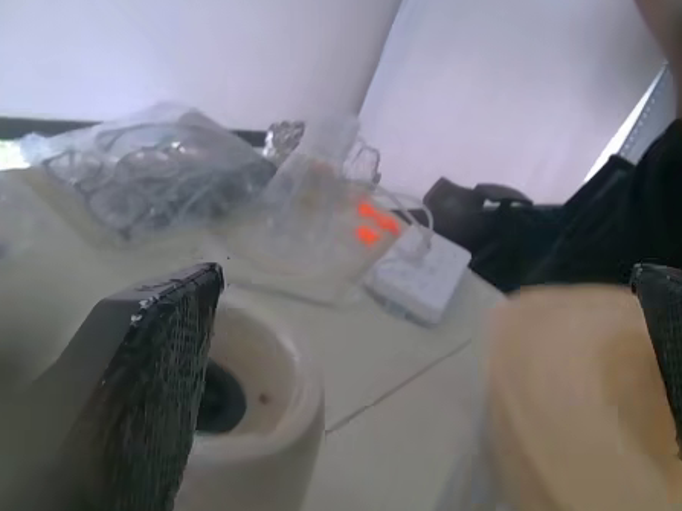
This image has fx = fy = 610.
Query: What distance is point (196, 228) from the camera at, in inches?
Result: In this image, the depth of point (196, 228) is roughly 23.8 in.
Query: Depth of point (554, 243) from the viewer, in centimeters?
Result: The distance between the lens and point (554, 243) is 88.1 cm.
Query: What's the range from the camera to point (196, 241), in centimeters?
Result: The camera is separated from point (196, 241) by 58.7 cm.
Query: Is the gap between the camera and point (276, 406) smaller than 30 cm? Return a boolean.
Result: true
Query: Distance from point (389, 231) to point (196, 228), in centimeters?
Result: Measured point to point, point (196, 228) and point (389, 231) are 26.8 cm apart.
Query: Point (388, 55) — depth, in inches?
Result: Point (388, 55) lies at roughly 43.7 in from the camera.
